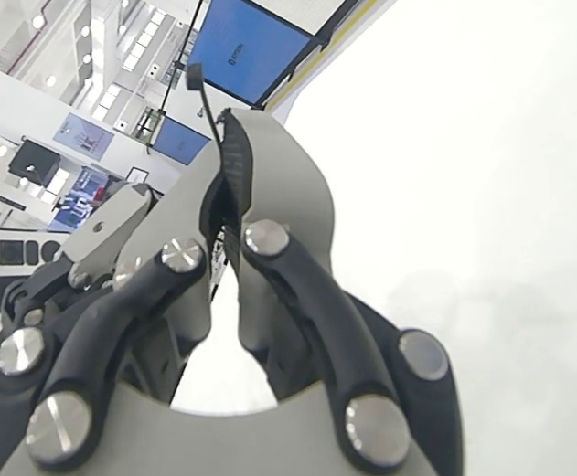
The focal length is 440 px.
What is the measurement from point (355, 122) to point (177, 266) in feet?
1.33

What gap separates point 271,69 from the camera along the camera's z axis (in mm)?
3393

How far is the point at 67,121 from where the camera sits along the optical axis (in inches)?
152.06

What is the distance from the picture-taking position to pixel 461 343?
234mm

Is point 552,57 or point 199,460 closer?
point 199,460

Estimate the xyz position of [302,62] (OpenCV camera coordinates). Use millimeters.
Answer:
(141, -1486, 3261)

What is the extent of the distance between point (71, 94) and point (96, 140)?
245.4 centimetres

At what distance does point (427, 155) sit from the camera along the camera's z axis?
0.31 meters

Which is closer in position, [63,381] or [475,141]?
[63,381]

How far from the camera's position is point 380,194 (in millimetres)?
351

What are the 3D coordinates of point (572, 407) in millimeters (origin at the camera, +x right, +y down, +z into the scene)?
(101, 57, 181)

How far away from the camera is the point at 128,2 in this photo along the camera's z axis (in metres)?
5.43

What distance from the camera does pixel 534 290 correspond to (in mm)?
209

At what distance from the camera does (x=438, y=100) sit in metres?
0.33

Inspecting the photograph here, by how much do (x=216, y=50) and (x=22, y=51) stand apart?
370.6 cm

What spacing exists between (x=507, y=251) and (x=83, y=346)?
0.21 m

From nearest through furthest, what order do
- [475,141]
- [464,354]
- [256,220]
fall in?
[256,220]
[464,354]
[475,141]

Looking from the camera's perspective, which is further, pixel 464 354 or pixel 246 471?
pixel 464 354

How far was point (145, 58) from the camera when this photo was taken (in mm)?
5669

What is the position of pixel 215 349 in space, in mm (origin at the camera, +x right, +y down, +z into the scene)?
(-91, 129, 550)

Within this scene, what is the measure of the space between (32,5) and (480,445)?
6.49 m

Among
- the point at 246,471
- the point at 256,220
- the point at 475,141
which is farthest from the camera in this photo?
the point at 475,141

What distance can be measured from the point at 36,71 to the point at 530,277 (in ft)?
22.10
